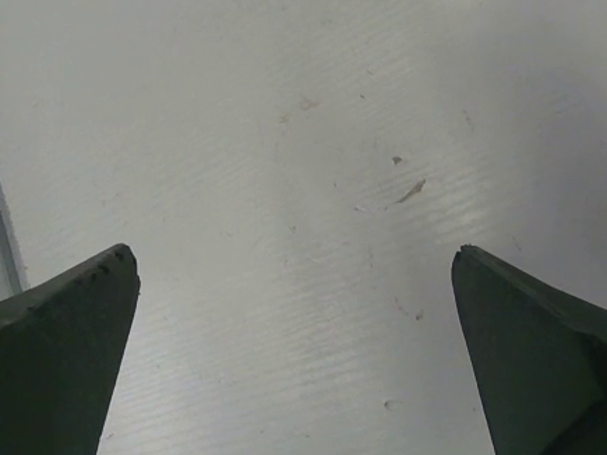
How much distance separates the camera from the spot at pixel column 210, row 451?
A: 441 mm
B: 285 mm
B
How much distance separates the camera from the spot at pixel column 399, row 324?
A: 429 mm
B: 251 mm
B
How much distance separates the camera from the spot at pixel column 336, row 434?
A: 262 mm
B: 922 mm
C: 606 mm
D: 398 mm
A
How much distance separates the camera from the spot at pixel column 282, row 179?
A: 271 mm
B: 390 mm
A
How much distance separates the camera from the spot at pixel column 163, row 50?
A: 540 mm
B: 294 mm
B
